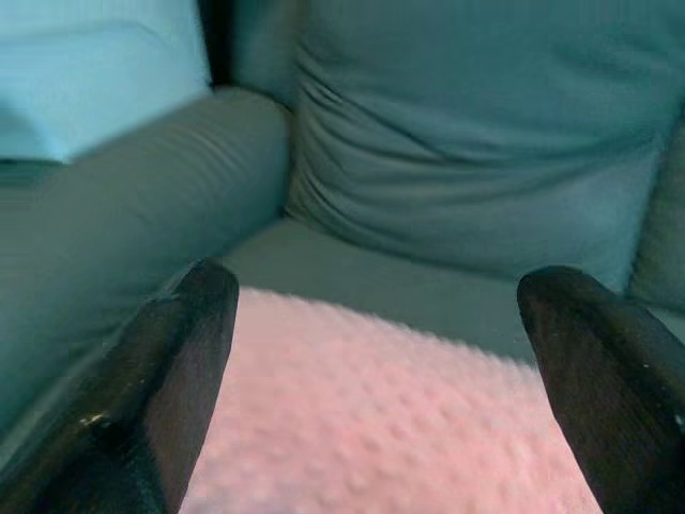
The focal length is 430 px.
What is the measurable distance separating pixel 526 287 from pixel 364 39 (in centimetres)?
50.9

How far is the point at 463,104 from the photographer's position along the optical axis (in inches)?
20.56

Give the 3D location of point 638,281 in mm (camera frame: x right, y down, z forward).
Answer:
(382, 36, 555)

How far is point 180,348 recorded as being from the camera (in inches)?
2.63

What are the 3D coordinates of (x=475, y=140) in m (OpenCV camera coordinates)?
(0.167, -0.141, 0.543)

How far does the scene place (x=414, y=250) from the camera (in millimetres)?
610

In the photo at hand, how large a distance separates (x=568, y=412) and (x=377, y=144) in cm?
53.6

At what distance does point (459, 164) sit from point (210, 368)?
0.529 meters

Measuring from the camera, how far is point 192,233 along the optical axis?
1.853 feet

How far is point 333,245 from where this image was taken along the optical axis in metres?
0.643

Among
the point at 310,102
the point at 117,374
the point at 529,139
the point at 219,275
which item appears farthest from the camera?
the point at 310,102

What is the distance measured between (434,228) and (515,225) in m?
0.104

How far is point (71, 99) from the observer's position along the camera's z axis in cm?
51.2

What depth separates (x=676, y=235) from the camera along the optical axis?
0.513 meters

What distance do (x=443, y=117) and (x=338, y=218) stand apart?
0.207 meters

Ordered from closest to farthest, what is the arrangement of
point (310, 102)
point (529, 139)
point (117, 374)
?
point (117, 374) < point (529, 139) < point (310, 102)

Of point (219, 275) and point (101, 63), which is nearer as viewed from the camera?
point (219, 275)

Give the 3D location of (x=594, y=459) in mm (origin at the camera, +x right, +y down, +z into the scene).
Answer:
(44, 36, 75)

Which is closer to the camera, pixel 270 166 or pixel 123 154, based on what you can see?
pixel 123 154

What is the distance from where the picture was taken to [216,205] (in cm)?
59.6

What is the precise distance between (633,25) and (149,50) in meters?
0.606

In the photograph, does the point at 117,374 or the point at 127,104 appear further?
the point at 127,104

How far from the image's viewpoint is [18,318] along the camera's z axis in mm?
400
